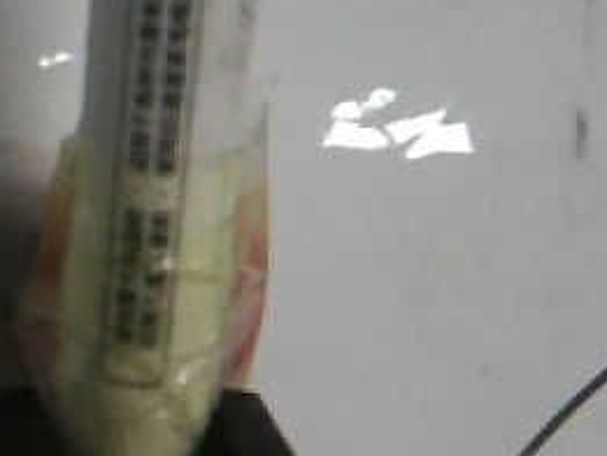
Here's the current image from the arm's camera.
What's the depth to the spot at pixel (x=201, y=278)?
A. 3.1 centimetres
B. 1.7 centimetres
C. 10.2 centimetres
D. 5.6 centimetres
C.
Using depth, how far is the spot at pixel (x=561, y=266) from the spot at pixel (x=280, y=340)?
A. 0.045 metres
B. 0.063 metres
A.
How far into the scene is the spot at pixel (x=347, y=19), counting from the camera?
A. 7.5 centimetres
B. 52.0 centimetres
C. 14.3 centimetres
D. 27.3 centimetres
C.
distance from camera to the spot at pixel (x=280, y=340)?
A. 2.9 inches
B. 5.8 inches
B.
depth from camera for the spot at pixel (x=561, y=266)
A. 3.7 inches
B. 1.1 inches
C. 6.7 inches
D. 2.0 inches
C.
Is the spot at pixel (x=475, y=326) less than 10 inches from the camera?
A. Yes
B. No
A.
